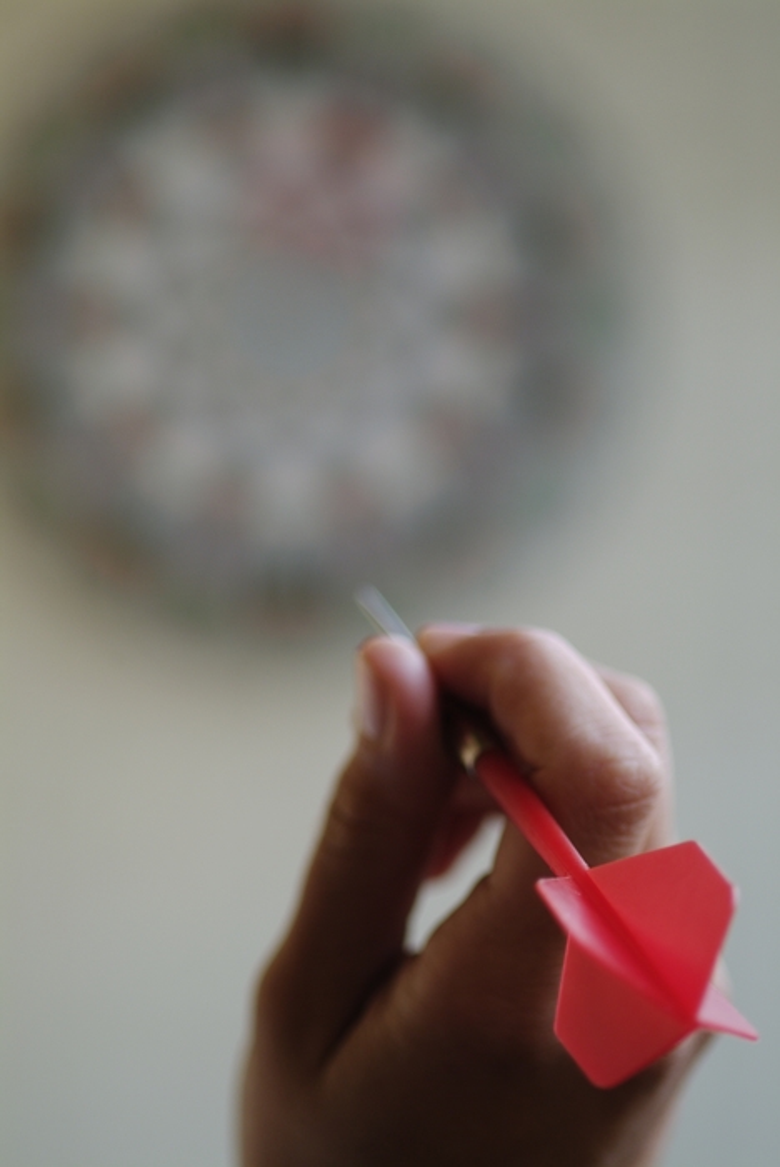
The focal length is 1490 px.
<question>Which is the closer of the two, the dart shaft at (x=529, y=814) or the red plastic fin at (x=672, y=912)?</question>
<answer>The red plastic fin.</answer>
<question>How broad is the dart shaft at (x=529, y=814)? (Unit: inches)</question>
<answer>0.3 in.</answer>
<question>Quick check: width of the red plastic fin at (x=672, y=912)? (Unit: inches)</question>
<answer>0.7 in.</answer>
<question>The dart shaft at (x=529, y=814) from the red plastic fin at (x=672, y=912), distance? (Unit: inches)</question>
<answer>3.0 in.</answer>
